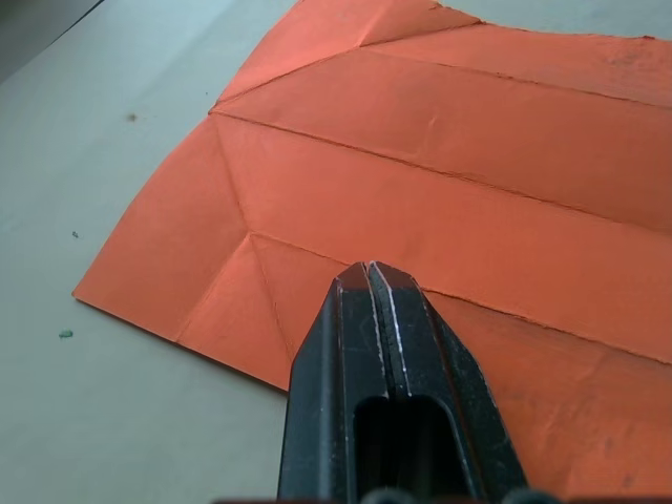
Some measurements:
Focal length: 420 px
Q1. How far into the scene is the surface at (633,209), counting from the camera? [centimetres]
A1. Estimated at 10.4 centimetres.

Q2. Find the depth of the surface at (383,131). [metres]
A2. Maybe 0.127 metres.

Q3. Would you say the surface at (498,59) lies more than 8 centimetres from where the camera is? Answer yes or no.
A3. Yes

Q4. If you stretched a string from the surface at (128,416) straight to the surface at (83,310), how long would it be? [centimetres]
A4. My estimate is 3.2 centimetres.

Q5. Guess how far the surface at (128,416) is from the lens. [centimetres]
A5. 9.0 centimetres from the camera.

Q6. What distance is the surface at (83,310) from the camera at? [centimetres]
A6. Depth: 10.5 centimetres.

